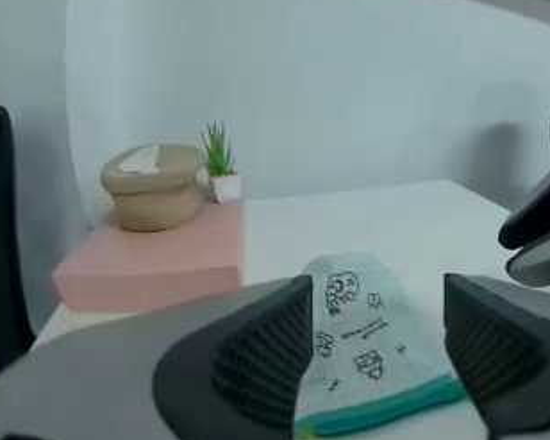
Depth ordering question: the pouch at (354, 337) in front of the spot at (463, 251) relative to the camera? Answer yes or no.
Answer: yes
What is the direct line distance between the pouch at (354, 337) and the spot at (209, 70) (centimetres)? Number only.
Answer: 61.2
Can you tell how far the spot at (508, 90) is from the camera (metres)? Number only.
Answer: 0.571
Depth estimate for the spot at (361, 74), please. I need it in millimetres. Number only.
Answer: 584
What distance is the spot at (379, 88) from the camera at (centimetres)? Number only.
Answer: 59.7
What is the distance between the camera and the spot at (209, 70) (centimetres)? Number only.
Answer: 59.5
